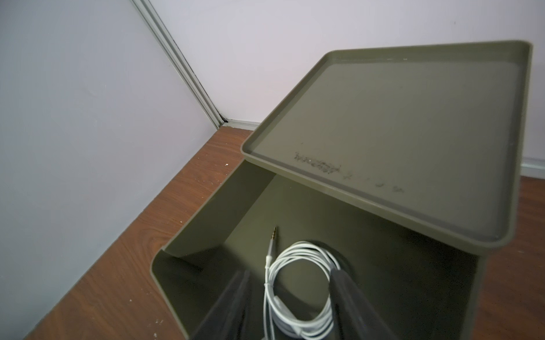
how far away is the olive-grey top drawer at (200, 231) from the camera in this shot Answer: About 18.8 cm.
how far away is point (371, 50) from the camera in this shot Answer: About 21.6 cm.
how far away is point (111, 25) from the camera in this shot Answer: About 48.6 cm.
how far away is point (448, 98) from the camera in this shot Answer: About 15.0 cm.
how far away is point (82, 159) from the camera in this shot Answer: About 49.4 cm.
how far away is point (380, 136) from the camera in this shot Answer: About 15.2 cm.
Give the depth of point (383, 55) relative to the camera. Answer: About 21.0 cm.
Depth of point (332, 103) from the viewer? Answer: About 19.5 cm.
